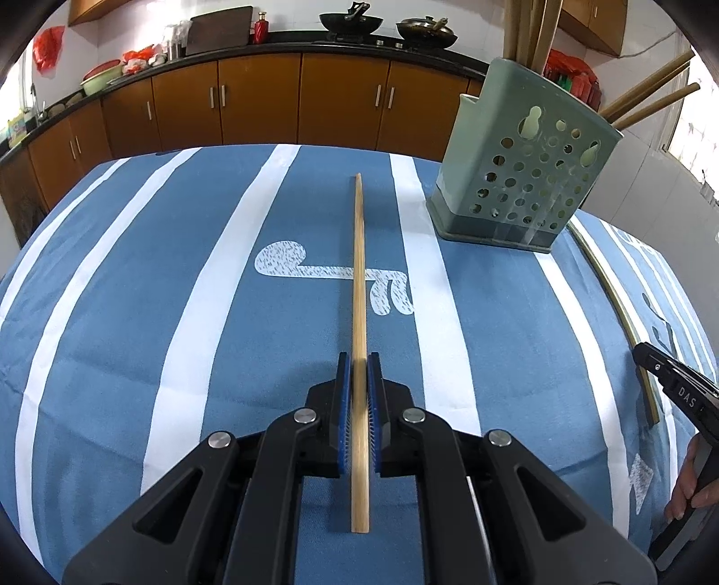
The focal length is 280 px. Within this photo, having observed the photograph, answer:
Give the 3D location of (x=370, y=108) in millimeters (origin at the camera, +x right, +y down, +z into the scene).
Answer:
(53, -835, 1066)

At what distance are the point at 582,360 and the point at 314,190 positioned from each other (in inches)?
10.09

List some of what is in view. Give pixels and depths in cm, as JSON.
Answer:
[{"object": "green perforated utensil holder", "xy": [521, 180], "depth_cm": 16.6}, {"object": "blue striped cloth", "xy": [135, 315], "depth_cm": 12.8}, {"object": "long bamboo chopstick", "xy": [359, 270], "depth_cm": 16.9}]

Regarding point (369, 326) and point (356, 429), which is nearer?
point (356, 429)

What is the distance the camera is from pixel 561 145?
0.137 meters

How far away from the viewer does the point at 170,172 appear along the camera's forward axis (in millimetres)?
233

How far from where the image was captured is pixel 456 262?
19.4cm

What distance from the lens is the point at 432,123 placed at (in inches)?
44.23

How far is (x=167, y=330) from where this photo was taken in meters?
0.127

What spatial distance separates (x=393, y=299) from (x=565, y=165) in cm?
17.0

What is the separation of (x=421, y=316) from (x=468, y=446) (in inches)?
3.81

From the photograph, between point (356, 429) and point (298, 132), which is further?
point (298, 132)

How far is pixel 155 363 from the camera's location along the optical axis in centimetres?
11.4

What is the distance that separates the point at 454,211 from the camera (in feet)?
0.633

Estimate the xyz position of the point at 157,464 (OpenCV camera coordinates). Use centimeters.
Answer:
(-9.2, 7.9, 8.3)

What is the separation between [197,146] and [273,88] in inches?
19.29

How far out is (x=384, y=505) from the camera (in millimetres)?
91

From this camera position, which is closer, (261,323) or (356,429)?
(356,429)
